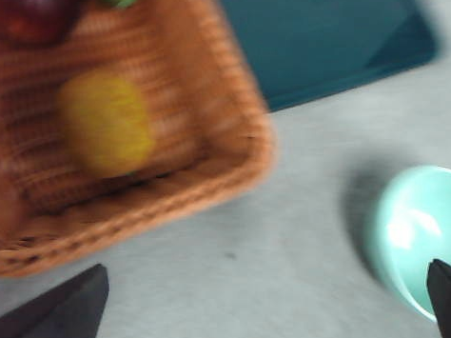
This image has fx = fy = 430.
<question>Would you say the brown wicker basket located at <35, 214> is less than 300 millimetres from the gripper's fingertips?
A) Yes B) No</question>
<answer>A) Yes</answer>
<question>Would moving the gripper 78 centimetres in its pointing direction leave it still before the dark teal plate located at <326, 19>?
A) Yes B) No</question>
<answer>B) No</answer>
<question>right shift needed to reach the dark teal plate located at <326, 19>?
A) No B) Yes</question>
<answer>B) Yes</answer>
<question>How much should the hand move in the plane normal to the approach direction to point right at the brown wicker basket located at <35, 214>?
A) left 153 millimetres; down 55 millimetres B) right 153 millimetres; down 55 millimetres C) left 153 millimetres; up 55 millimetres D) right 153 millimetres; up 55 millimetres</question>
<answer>A) left 153 millimetres; down 55 millimetres</answer>
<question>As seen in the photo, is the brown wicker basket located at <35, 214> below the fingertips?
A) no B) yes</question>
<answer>A) no</answer>
